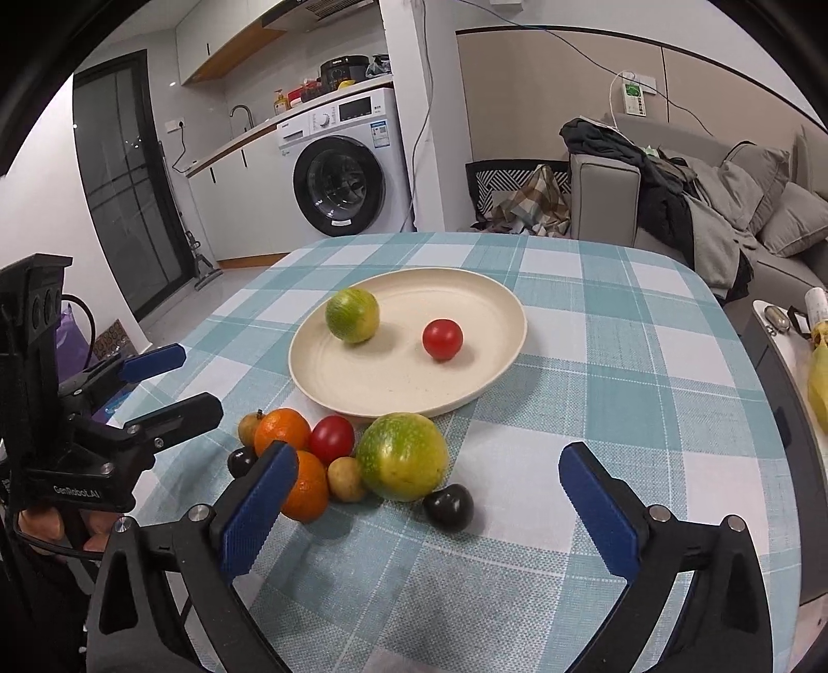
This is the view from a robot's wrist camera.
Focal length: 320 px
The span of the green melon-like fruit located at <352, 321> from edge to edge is 48 mm.
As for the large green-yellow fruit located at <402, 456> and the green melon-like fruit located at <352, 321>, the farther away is the green melon-like fruit.
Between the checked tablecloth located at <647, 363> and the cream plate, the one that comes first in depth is the checked tablecloth.
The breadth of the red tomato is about 31 mm.
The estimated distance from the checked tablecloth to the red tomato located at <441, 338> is 174 mm.
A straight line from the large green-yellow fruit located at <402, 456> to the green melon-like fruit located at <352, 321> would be 152 mm long.
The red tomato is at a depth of 232 mm.
